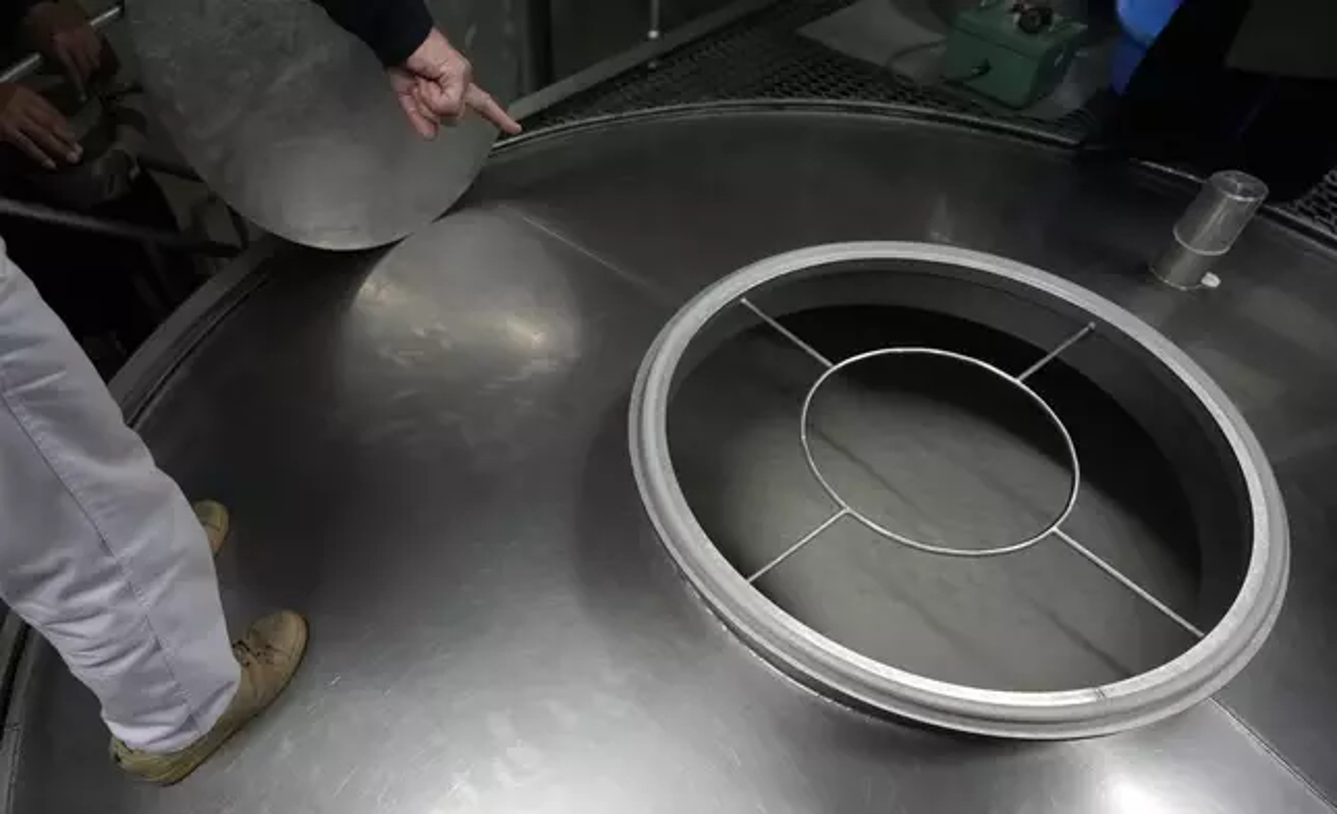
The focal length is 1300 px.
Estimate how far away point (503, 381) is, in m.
1.736
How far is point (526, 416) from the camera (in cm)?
169.3
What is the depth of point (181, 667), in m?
1.328
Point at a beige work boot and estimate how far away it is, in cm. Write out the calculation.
Position in the image: (250, 700)
Edges: (146, 781), (306, 623)
Span in pixels = √((306 − 146)² + (781 − 623)²) = 225 px
Actual span ≈ 24.6 cm
Depth = focal length × actual span ÷ span in pixels = 1300 × 24.6 ÷ 225 = 142.1 cm
